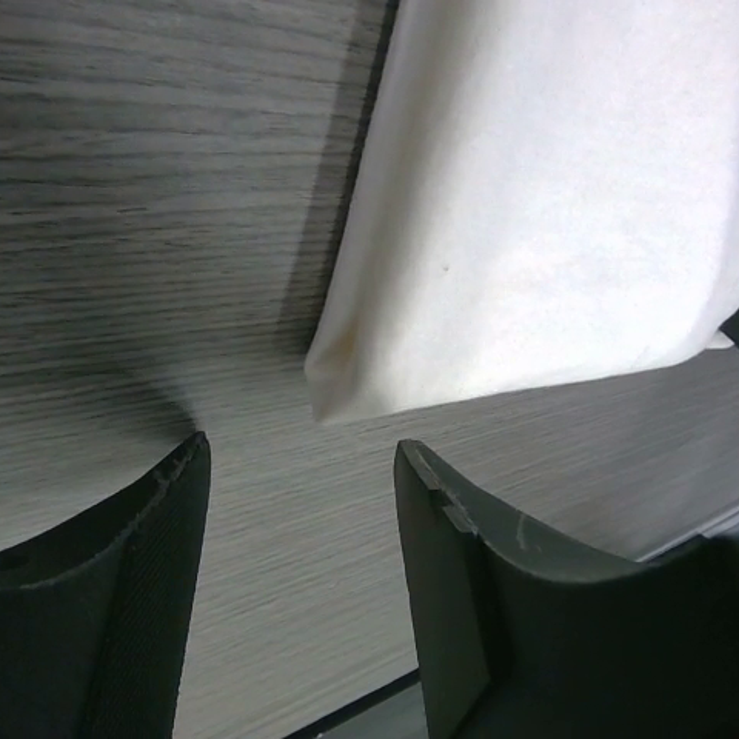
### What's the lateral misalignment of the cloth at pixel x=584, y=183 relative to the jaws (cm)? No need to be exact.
right: 7cm

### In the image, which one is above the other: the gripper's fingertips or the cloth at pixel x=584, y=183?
the cloth at pixel x=584, y=183

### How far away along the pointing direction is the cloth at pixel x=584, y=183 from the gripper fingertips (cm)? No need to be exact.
4cm

